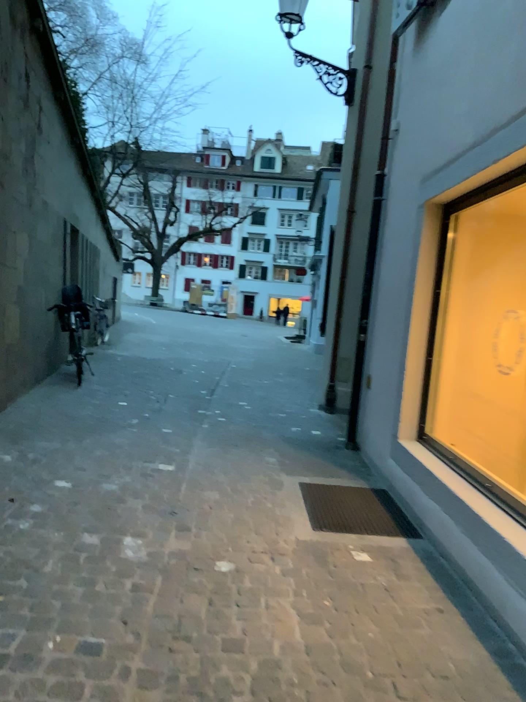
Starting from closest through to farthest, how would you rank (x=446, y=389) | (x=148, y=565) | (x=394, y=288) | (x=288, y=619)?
(x=288, y=619) → (x=148, y=565) → (x=446, y=389) → (x=394, y=288)

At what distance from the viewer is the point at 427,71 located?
13.4 feet

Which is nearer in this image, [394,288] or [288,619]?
[288,619]

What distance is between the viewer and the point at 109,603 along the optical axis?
91.2 inches

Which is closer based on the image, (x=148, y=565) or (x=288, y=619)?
(x=288, y=619)

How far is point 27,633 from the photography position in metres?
2.07

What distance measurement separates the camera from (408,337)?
4160 millimetres

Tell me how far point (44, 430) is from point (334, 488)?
233 centimetres

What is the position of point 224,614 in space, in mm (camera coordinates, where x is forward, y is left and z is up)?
(2330, 149, -1080)

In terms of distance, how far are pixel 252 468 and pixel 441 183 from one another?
2390 mm

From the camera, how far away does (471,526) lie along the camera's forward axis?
2.78 metres

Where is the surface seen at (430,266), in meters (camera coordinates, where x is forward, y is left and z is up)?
(4.09, -1.18, 0.54)

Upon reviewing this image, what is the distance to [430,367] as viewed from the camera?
164 inches

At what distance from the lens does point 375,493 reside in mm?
4090

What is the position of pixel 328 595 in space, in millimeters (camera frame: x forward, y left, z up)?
(2557, -292, -1101)

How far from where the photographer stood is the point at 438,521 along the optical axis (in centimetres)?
312

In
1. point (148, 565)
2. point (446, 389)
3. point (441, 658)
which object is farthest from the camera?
point (446, 389)

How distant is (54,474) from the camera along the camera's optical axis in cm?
372

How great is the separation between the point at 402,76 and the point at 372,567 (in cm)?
373

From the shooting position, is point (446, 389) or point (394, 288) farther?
point (394, 288)

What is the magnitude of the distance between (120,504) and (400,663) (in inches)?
72.1

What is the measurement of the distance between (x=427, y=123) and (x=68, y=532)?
3381 mm

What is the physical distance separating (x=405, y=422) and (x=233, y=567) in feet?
6.38
